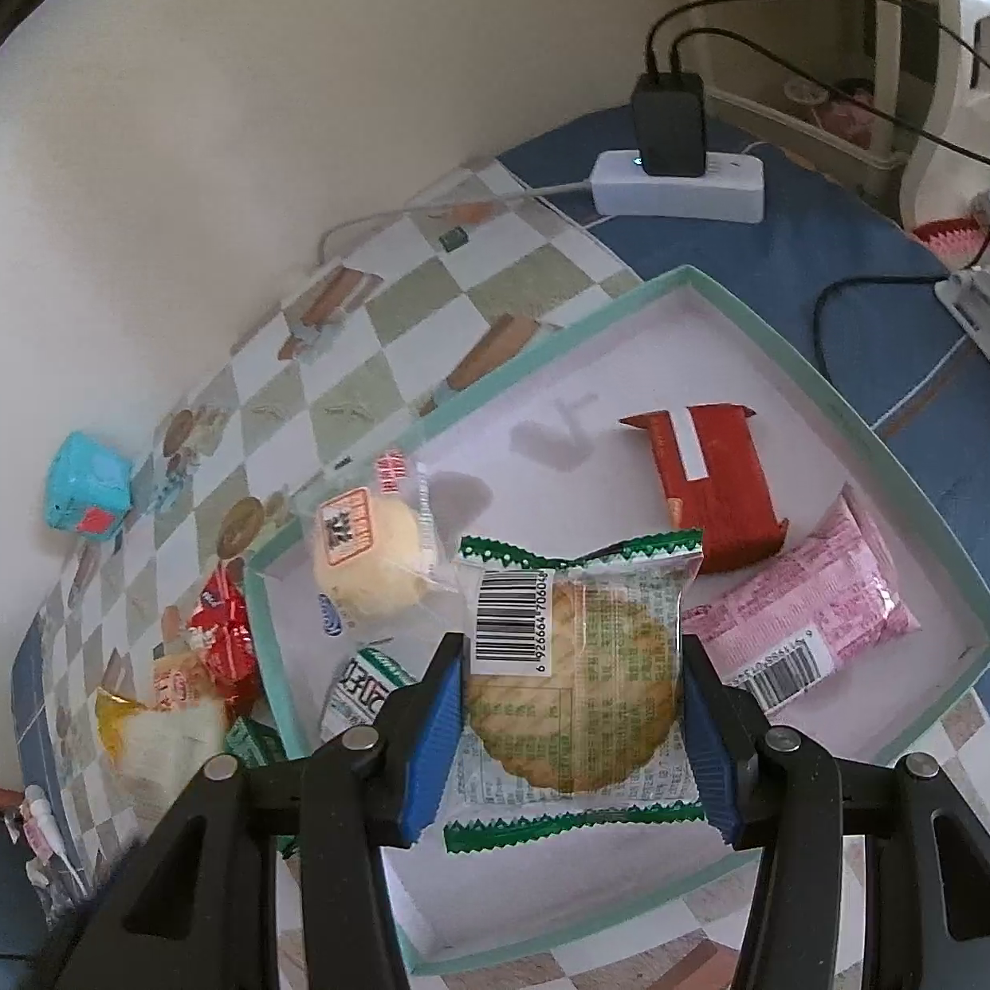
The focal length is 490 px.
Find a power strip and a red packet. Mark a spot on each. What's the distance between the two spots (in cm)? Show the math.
Power strip: at (677, 182), depth ≈ 25.1 cm
Red packet: at (716, 496), depth ≈ 18.0 cm
Offset across the image ≈ 20.4 cm
Depth offset = 25.1 − 18.0 = 7.1 cm
Total distance = √(offset across the image² + depth offset²) = √(20.4² + 7.1²) = 21.6 cm
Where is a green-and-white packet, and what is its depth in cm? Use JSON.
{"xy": [362, 684], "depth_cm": 18.9}
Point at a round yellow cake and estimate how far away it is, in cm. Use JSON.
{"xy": [370, 552], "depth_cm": 18.4}
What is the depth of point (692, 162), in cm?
23.5
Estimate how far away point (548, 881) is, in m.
0.167
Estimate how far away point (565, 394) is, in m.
0.243
